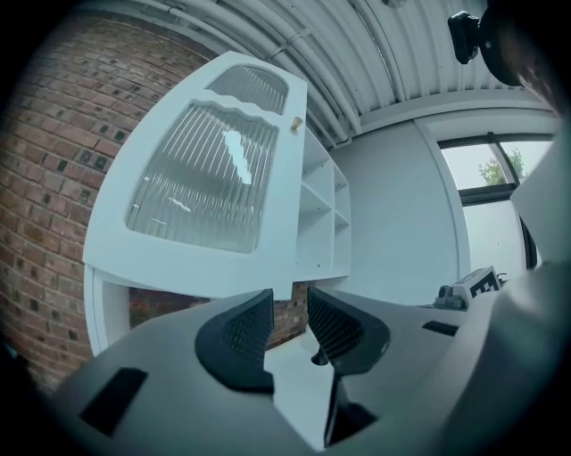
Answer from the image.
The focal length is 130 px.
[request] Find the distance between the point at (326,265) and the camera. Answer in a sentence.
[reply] The depth is 57.5 cm.
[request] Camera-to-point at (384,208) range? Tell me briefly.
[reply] Depth: 101.6 cm.
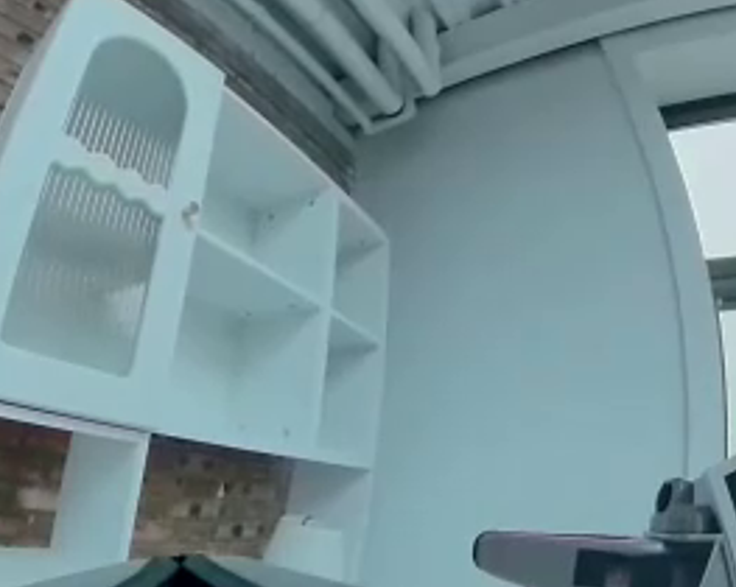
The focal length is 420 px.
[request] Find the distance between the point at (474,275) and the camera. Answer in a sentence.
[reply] The depth is 155.4 cm.
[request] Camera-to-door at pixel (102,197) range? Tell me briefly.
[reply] Depth: 47.4 cm.
